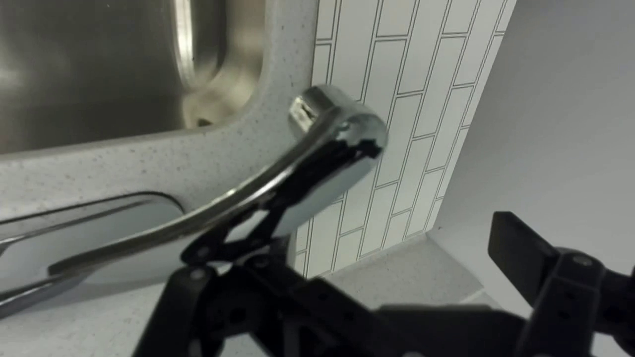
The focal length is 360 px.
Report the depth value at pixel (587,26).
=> roughly 371 millimetres
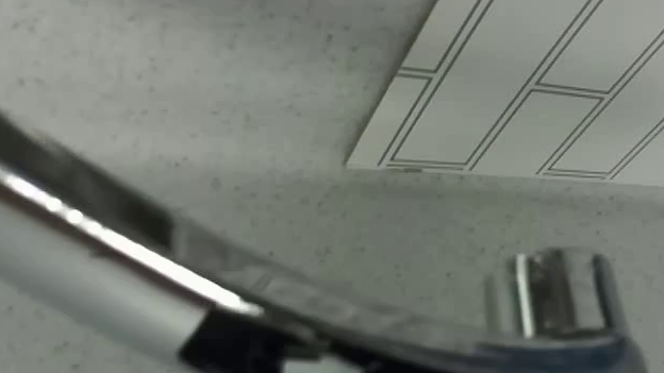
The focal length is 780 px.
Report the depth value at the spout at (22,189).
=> roughly 88 millimetres
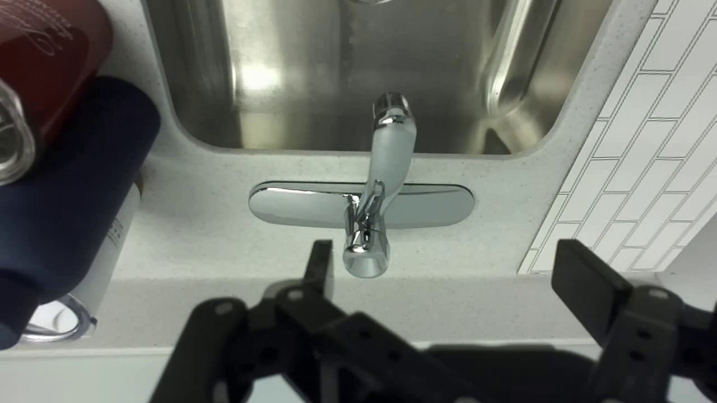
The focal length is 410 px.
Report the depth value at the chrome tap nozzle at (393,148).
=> roughly 243 millimetres
